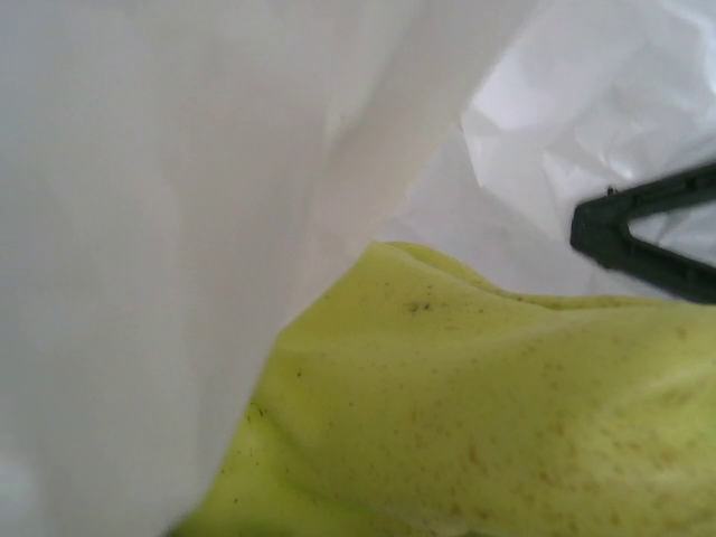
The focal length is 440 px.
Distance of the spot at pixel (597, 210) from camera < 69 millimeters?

No.

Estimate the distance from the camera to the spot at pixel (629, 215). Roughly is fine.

Depth: 127 millimeters.

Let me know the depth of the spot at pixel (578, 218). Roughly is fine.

Roughly 133 millimeters from the viewpoint.

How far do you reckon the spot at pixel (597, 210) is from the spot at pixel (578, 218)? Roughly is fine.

Looks like 6 millimeters.

